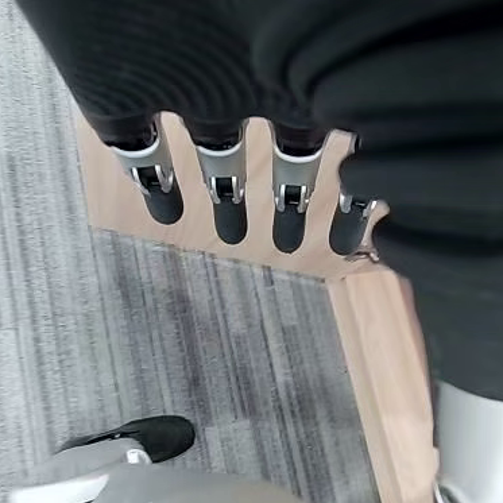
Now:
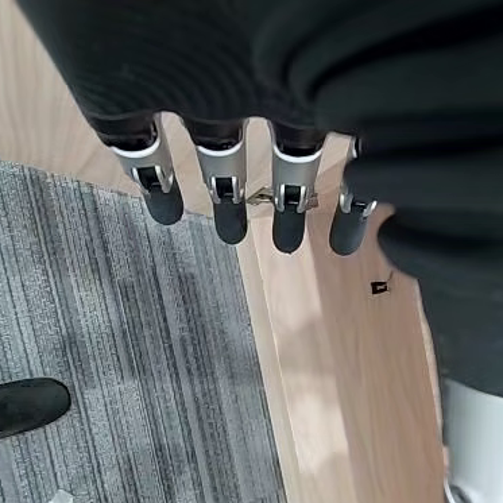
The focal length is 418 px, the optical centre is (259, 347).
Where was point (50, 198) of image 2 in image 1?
[182, 268]
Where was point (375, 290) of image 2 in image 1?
hidden
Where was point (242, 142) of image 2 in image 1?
on the gripper
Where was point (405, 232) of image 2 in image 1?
on the gripper
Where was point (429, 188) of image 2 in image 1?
on the gripper
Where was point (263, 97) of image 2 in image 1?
on the gripper
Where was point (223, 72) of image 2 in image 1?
on the gripper
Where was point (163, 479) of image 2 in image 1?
out of view
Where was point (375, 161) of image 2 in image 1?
on the gripper
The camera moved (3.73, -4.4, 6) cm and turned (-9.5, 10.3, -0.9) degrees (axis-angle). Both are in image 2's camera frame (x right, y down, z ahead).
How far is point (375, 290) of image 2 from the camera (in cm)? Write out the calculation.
In image 1: hidden, so can't triangulate
Estimated depth ≈ 77.1 cm
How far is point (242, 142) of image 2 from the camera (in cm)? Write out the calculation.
In image 1: it moves with the camera, so can't triangulate
Estimated depth ≈ 13.8 cm
